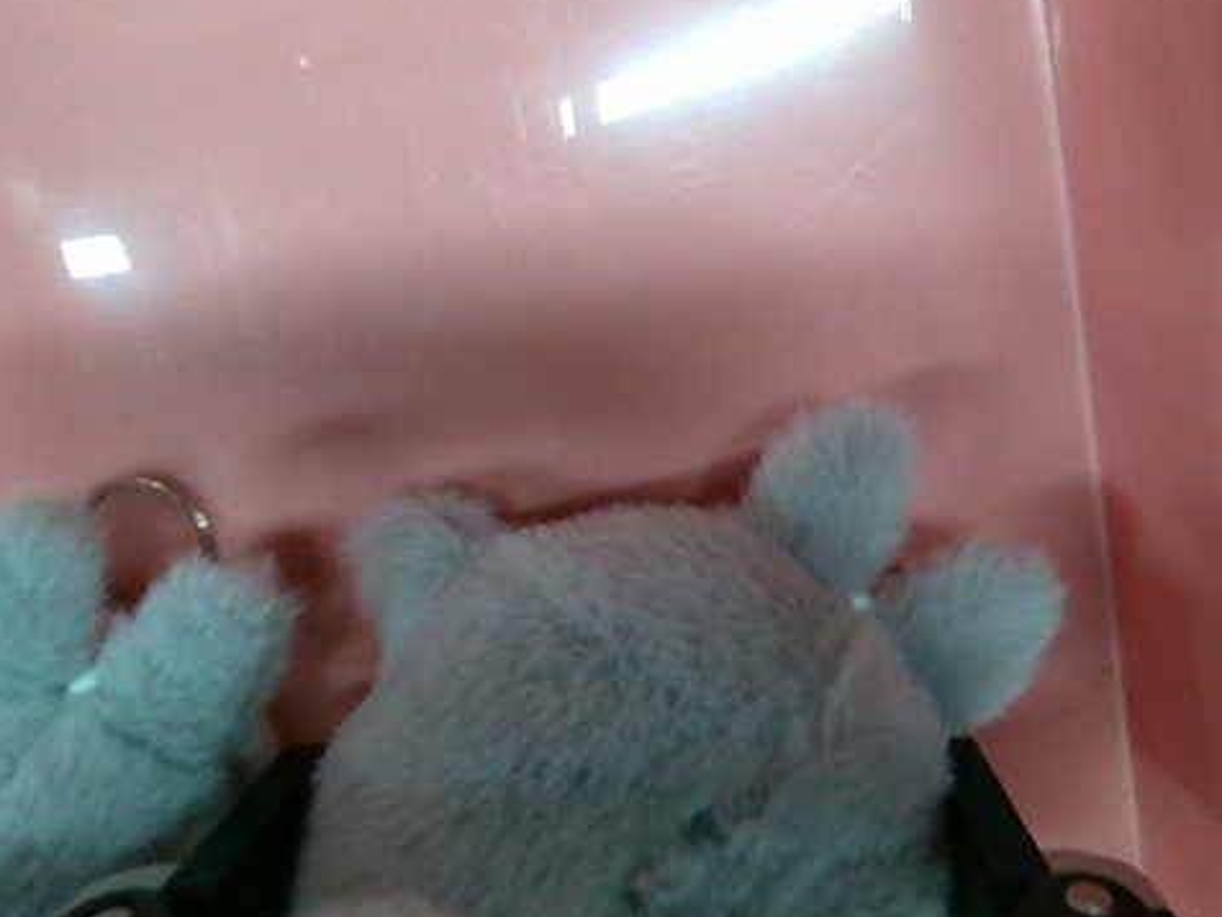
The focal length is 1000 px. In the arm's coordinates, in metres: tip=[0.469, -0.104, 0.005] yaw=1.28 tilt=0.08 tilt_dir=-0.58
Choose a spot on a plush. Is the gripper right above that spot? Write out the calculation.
Plush: at (637, 756)
Spot straight below the gripper: (637, 717)
Offset right in the picture ≈ 0.005 m
Offset up in the picture ≈ 0.025 m, ignoring height (the point only appears below the landing spot because of the viewpoint)
Picture right, in the arm's axes = (cos(yaw), sin(yaw)) = (cos(1.28), sin(1.28)) = (0.287, 0.958)
Picture up, in the arm's axes = (-sin(yaw), cos(yaw)) = (-0.958, 0.287)
Move = offset right * picture right + offset up * picture up = 0.005 * (0.287, 0.958) + 0.025 * (-0.958, 0.287) = (-0.023, 0.012) m
Target = tip + move = (0.469, -0.104) + (-0.023, 0.012) = (0.446, -0.092) m
Distance to move = sqrt((-0.023)^2 + 0.012^2) = 0.026 m
Lined up (within 0.02 m)? 0.026 >= 0.02, so no
